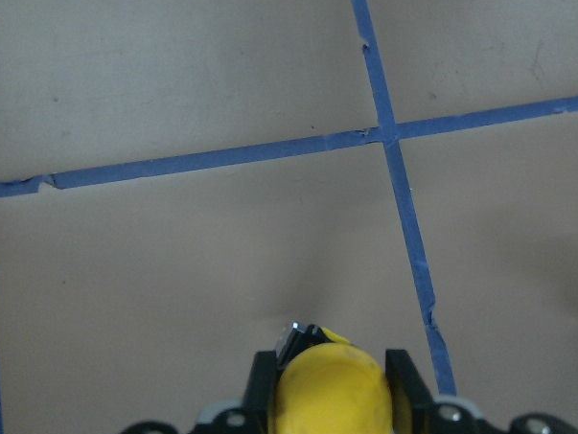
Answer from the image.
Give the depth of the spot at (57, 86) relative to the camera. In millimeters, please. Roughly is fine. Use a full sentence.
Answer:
From the viewpoint of this photo, the spot at (57, 86) is 266 mm away.
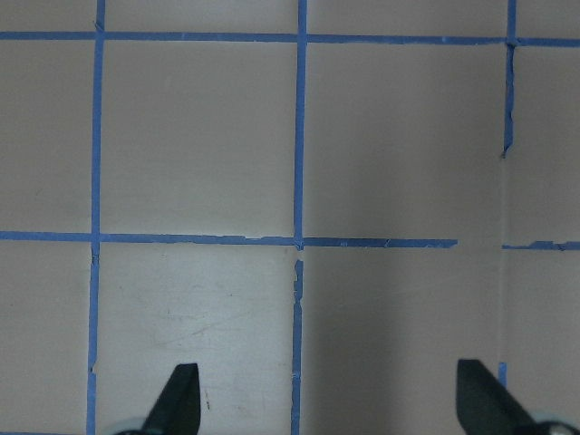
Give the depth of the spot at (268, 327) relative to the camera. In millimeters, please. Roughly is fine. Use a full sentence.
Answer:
From the viewpoint of this photo, the spot at (268, 327) is 495 mm away.
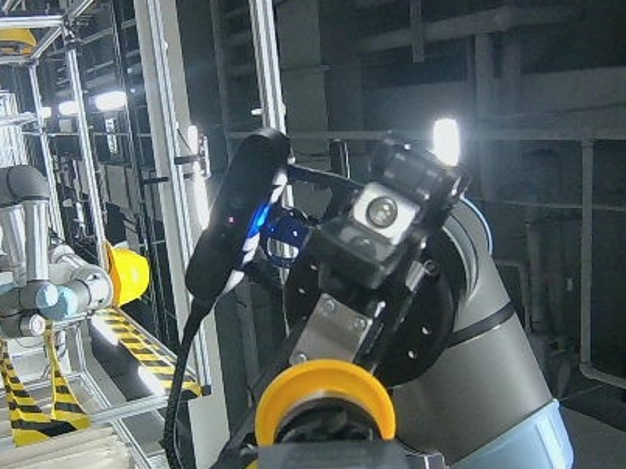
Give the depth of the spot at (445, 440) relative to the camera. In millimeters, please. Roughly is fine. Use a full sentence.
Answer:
From the viewpoint of this photo, the spot at (445, 440) is 429 mm away.
